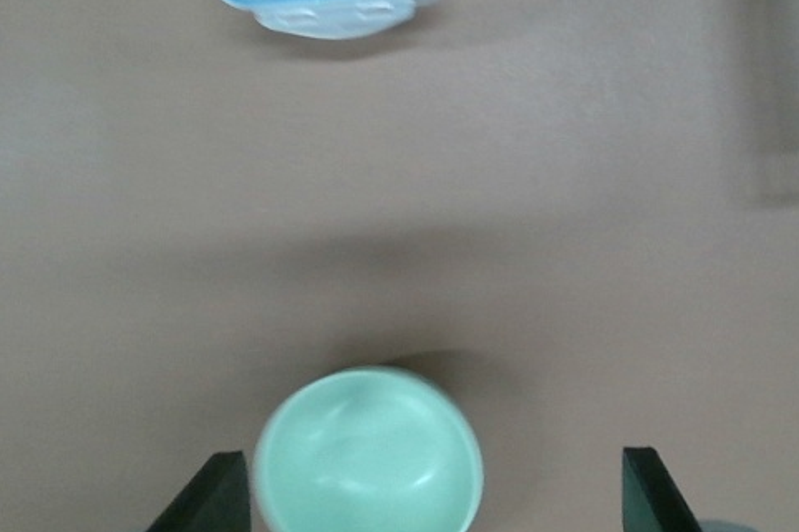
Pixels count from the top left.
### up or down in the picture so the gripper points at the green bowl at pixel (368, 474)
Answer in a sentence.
Go down.

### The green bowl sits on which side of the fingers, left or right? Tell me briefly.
Left, that's it.

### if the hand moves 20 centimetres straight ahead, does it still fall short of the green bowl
yes

